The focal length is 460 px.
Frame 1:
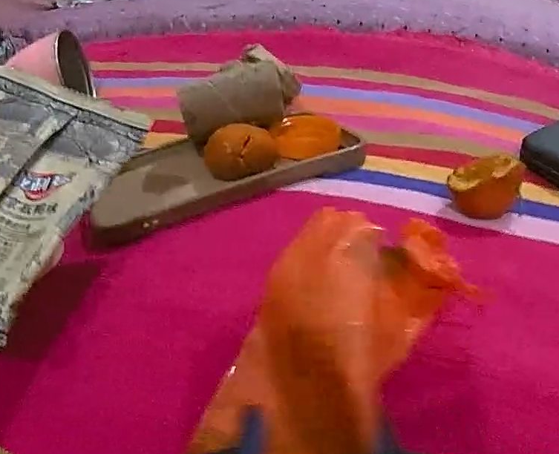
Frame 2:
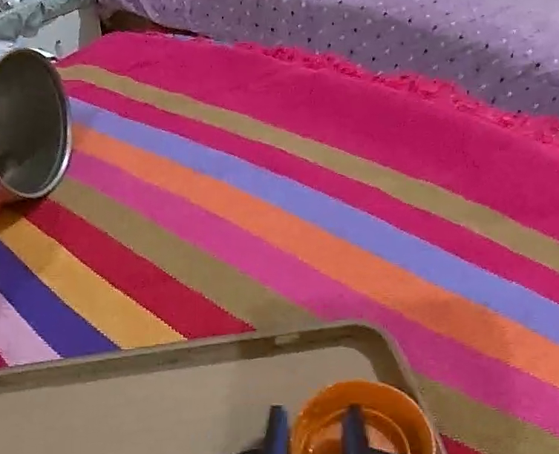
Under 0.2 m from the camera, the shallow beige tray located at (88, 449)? Yes
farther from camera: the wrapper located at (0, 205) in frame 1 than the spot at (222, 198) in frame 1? No
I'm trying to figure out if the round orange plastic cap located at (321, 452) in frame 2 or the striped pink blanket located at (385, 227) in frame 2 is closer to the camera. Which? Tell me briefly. The round orange plastic cap, by the look of it.
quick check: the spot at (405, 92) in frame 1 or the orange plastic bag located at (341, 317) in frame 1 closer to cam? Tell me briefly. Pretty sure it's the orange plastic bag located at (341, 317) in frame 1.
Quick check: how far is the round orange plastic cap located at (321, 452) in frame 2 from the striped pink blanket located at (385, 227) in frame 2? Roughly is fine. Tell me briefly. Straight line: 0.11 m.
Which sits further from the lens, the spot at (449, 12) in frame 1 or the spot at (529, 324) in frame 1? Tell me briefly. The spot at (449, 12) in frame 1, by depth.
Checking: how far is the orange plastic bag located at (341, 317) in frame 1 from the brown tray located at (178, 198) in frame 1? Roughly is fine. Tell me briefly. It comes to 0.13 m.
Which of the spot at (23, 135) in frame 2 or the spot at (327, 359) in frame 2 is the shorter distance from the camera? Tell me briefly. Going with the spot at (327, 359) in frame 2.
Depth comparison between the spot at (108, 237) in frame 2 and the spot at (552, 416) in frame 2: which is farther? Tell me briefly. The spot at (108, 237) in frame 2 is more distant.
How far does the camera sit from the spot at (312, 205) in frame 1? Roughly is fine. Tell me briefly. Estimated at 0.21 m.
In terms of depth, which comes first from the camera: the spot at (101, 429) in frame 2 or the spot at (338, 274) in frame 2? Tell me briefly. The spot at (101, 429) in frame 2 is closest.
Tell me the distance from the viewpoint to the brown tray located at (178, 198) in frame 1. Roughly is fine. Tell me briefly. Around 0.22 m.
